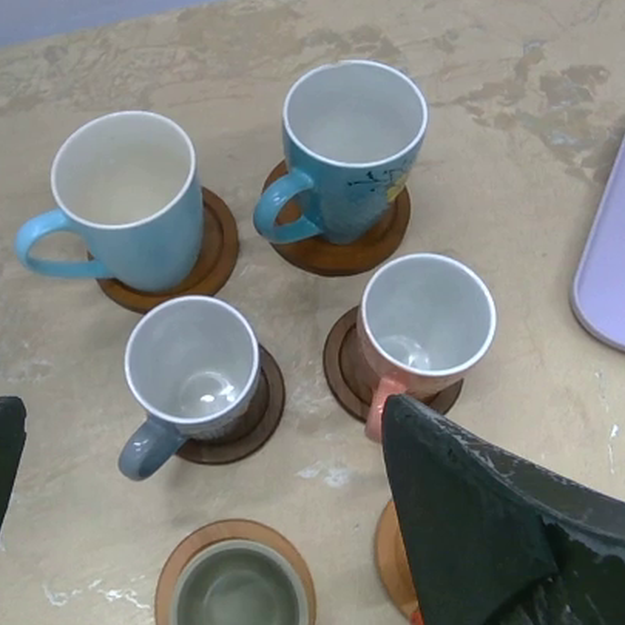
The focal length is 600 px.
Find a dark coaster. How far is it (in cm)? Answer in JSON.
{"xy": [255, 426], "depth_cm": 37.6}
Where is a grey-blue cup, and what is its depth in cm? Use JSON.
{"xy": [190, 357], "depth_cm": 36.3}
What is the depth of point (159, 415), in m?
0.294
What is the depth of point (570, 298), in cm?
40.4
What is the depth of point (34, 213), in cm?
46.7
